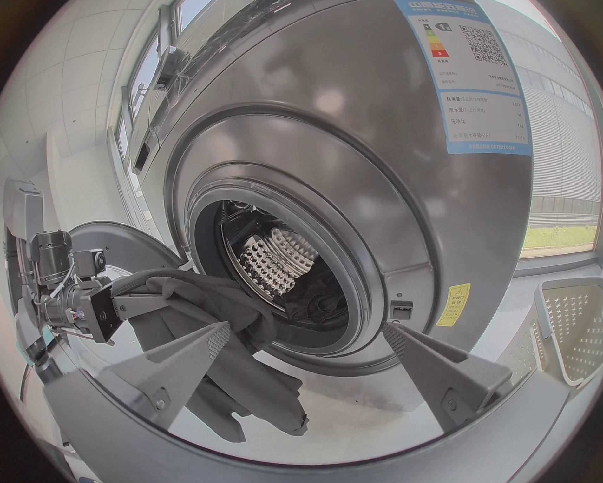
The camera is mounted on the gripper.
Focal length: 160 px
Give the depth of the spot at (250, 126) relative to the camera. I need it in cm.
about 11.3 centimeters
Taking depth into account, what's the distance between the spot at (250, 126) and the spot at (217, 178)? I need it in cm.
about 7.7 centimeters
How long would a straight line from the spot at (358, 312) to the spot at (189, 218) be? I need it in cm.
about 26.9 centimeters
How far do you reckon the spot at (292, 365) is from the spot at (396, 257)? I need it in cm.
about 38.7 centimeters
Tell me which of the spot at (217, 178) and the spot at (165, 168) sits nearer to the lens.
the spot at (217, 178)
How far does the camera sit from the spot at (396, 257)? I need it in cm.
about 11.6 centimeters
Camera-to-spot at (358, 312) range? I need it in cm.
about 16.3 centimeters
